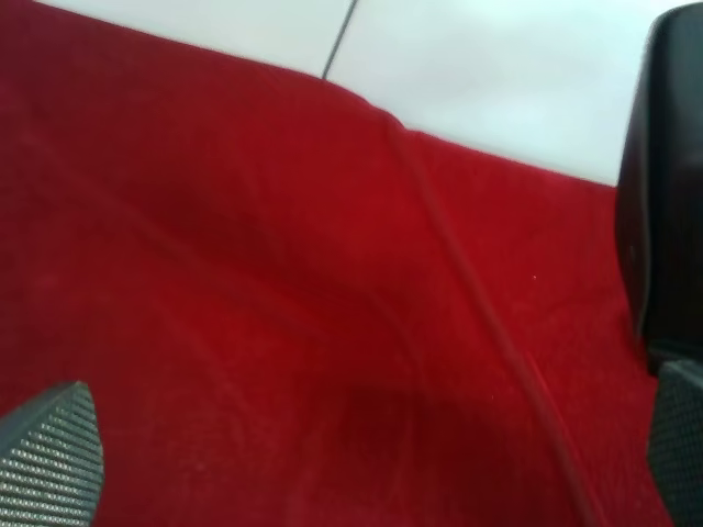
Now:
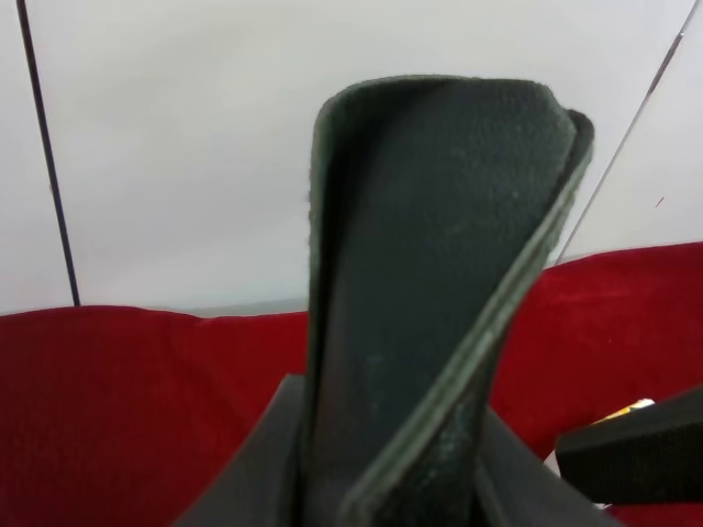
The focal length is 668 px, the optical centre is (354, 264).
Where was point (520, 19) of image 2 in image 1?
out of view
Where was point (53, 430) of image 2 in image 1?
[281, 154]
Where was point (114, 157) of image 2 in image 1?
out of view
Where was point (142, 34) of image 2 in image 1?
out of view
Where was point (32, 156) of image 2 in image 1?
out of view
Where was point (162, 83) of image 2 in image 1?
out of view
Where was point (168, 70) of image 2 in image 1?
out of view
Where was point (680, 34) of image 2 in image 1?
out of view
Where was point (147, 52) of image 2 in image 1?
out of view
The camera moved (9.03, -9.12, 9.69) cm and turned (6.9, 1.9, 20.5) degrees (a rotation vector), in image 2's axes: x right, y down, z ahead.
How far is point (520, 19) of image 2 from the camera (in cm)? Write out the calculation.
Match in image 1: out of view, so can't triangulate
Depth: about 31.8 cm
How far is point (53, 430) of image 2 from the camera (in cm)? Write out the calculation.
Match in image 1: (281, 154)
Lens distortion: small
Without the rotation = (281, 154) rotated by (-6.9, -1.9, -20.5) degrees = (240, 270)
Shift in x = 240 - 53 = 187 px
Pixels from centre = 240 - 354 = -114 px
Depth = (focal length * move right - pixels from centre * move ahead) / shift = (668 * 9.03 - (-114) * 9.69) / 187 = (6032.04 - (-1104.66)) / 187 = 7136.7 / 187 = 38.2 cm
